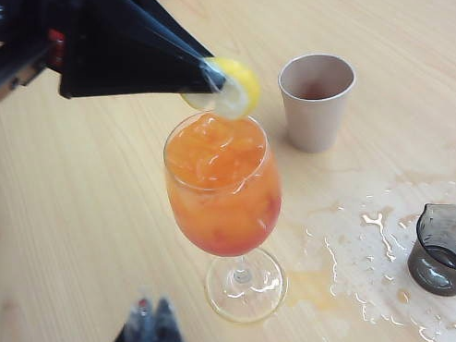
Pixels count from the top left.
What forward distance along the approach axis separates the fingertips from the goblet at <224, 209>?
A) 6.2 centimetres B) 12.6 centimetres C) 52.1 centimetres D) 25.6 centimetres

B

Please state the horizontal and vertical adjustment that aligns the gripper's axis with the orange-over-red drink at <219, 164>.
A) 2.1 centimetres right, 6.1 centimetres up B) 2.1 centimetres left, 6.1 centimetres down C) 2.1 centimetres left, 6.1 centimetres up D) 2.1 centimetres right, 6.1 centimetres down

D

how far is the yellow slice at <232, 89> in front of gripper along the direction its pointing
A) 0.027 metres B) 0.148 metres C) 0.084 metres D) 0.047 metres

B

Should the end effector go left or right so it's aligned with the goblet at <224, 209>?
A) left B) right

B

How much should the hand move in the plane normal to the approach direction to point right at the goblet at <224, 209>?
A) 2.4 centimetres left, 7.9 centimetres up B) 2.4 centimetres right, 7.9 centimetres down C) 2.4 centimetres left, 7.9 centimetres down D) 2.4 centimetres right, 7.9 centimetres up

B

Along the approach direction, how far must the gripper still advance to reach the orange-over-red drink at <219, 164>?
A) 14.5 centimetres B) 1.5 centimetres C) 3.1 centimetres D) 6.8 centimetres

A

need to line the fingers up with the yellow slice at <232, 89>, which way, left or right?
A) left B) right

B

